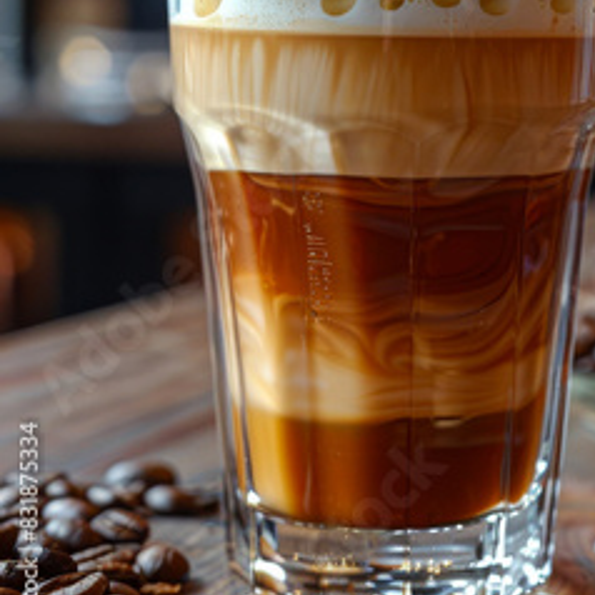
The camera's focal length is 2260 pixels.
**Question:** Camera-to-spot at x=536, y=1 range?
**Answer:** Estimated at 37.8 cm.

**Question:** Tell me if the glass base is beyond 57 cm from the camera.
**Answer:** Nope.

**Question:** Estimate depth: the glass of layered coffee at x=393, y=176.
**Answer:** Somewhere near 38.3 cm.

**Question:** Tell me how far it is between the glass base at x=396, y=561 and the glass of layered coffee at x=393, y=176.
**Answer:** It's about 6.5 cm.

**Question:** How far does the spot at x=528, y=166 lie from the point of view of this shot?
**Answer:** The spot at x=528, y=166 sits about 39.2 cm away.

